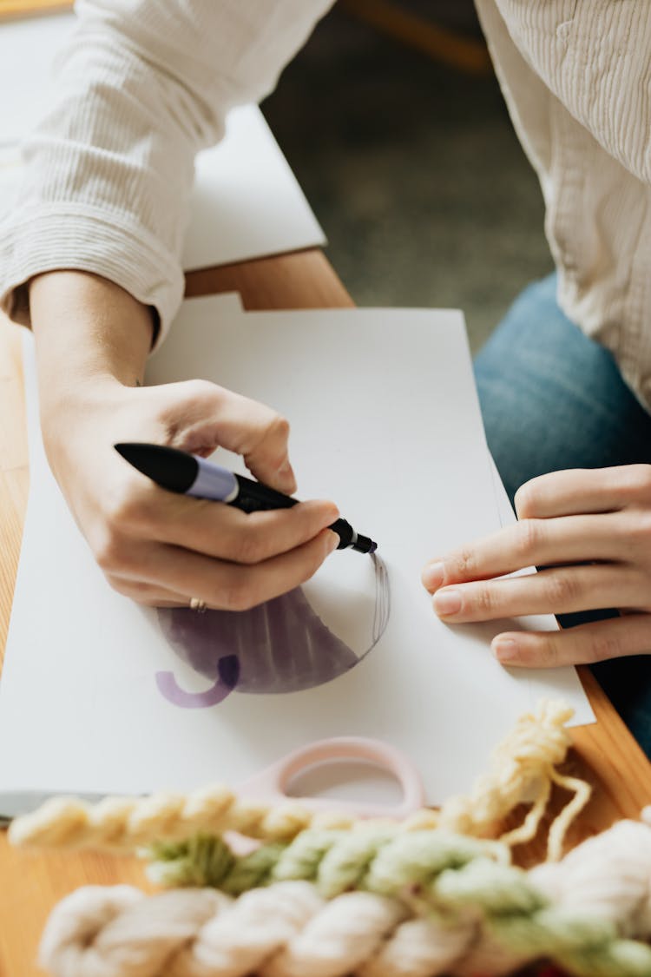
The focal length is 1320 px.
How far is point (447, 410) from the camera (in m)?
0.686
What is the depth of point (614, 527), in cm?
62.0
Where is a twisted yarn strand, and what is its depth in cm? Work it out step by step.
Position in the image: (290, 819)
Edges: (9, 835), (582, 783)
Size in the image = √((582 - 9)² + (835 - 783)²) = 575 px
Physical size ≈ 22.0 cm
Depth = focal length · physical size / size in the image = 1320 · 22.0 / 575 = 50.5 cm
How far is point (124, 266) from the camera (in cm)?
65.9
